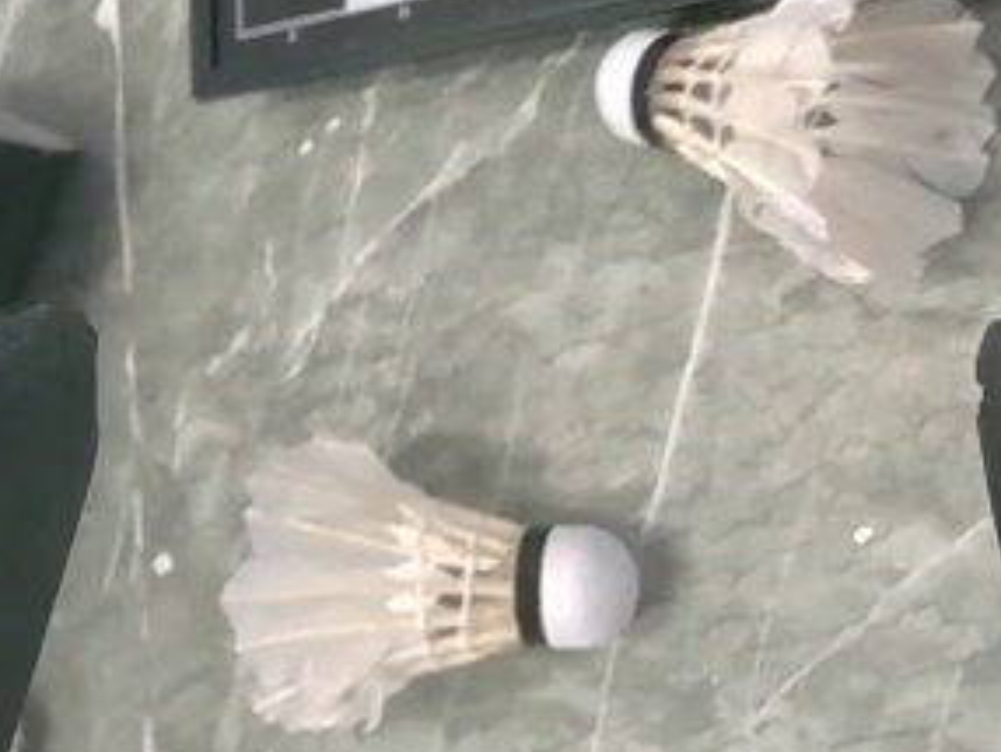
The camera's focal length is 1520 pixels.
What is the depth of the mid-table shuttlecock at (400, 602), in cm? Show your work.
Real size ≈ 8.0 cm
Endpoints: (238, 565), (592, 648)
Size in the image = sqrt((592 - 238)^2 + (648 - 565)^2) = 364 px
Distance from the camera = focal length * real size / size in the image = 1520 * 8.0 / 364 = 33.4 cm
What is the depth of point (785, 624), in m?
0.327
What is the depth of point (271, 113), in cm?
41.6
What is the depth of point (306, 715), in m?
0.334
